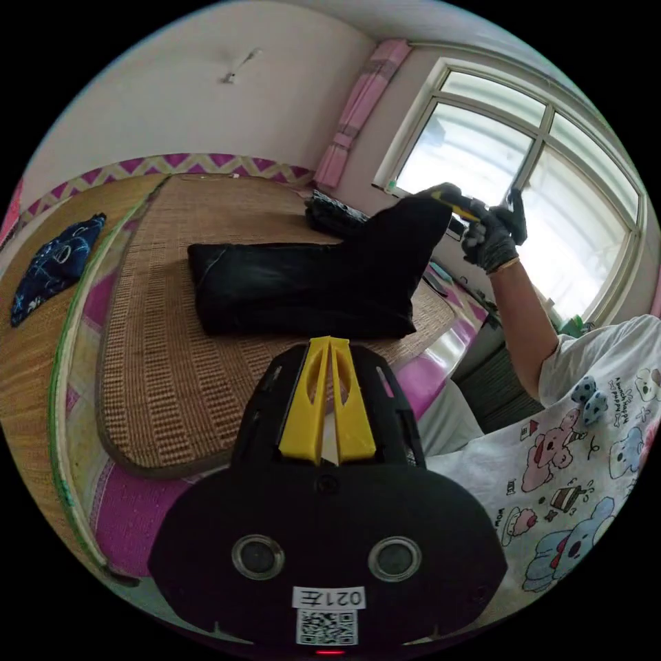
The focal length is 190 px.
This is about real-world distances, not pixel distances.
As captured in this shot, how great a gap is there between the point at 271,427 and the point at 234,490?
0.03 metres

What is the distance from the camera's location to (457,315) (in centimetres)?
67.4

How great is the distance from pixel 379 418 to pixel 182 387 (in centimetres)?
23.0

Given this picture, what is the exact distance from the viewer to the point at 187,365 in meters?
0.21

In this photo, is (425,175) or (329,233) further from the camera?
(425,175)

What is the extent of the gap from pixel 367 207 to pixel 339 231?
1.16 m

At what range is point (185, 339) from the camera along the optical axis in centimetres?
22.9

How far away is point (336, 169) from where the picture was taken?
4.987ft

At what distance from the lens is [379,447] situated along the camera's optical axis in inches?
2.46

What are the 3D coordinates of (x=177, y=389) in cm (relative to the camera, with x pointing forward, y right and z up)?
(18.2, -18.4, -6.3)

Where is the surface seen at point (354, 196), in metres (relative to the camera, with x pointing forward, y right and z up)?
(1.578, 0.200, 1.325)

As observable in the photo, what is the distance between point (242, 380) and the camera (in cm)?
23.0

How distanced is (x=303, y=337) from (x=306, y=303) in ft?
0.20

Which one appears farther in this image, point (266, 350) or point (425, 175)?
point (425, 175)

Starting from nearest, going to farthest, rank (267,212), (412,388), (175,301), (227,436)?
(227,436) < (175,301) < (412,388) < (267,212)

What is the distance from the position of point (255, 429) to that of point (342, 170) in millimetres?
2244

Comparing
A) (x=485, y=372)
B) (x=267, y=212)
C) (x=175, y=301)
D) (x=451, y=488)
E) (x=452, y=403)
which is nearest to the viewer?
(x=451, y=488)

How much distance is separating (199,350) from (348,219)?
67.6cm

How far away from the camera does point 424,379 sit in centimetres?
36.7

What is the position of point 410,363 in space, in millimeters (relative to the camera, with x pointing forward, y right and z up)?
(377, 157, -57)

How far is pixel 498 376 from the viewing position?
105.3cm

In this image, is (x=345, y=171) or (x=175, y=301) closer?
(x=175, y=301)

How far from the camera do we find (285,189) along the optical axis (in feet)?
4.17
